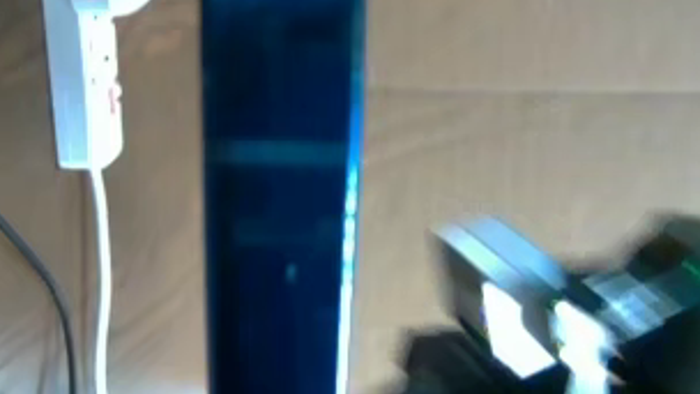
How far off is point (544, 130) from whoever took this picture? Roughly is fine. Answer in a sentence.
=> Looking through the camera, point (544, 130) is about 872 millimeters away.
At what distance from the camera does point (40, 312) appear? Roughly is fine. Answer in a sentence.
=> Seen from the camera, point (40, 312) lies at a depth of 467 millimeters.
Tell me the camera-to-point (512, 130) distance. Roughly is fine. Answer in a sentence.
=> The camera sees point (512, 130) at a depth of 877 millimeters.
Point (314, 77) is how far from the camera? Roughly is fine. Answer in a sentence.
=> Seen from the camera, point (314, 77) lies at a depth of 52 millimeters.
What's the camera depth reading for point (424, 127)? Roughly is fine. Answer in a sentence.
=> The distance between the lens and point (424, 127) is 891 millimeters.
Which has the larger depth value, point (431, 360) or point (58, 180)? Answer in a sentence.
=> Looking at point (431, 360) and point (58, 180), the one further back is point (58, 180).
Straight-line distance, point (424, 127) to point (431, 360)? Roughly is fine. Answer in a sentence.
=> Point (424, 127) and point (431, 360) sit about 615 millimeters from each other.
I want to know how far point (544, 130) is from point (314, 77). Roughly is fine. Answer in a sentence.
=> Point (314, 77) lies at a distance from point (544, 130) of about 853 millimeters.
